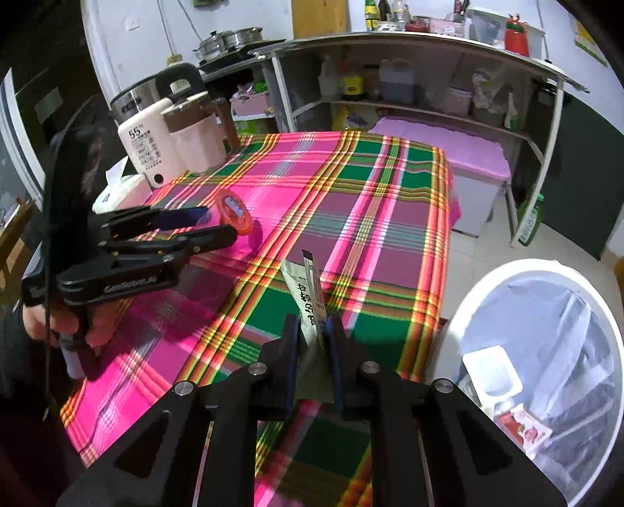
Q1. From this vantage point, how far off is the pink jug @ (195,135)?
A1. Estimated at 30.8cm.

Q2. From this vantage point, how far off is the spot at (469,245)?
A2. Estimated at 76.9cm.

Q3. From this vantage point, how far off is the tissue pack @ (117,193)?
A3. Estimated at 30.3cm.

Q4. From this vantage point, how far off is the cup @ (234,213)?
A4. Estimated at 19.3cm.

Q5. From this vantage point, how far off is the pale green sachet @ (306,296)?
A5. Estimated at 11.7cm.

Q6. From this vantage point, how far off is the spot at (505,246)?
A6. Estimated at 72.8cm.

